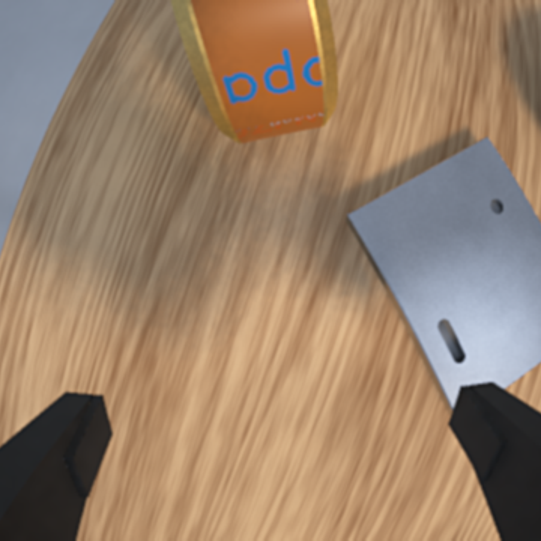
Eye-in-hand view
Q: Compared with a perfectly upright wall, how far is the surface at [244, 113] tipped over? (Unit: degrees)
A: 8 deg
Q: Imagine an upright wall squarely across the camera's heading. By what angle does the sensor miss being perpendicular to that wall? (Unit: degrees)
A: 10 deg
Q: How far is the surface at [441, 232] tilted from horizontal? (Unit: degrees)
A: 0 deg
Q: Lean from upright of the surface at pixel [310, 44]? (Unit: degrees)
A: 33 deg
